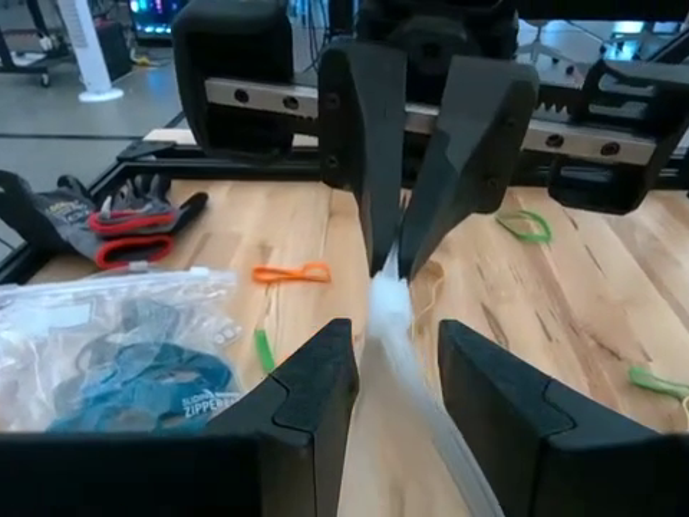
Question: From where this photo was taken, how far away is the spot at pixel (53, 22)? Use mm.
Answer: 3548

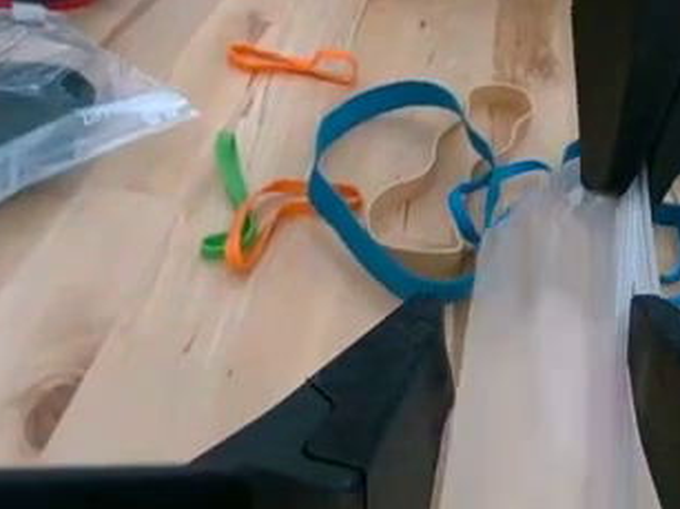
Question: From where this photo was taken, how far away is the spot at pixel (142, 202)? Use mm.
Answer: 334

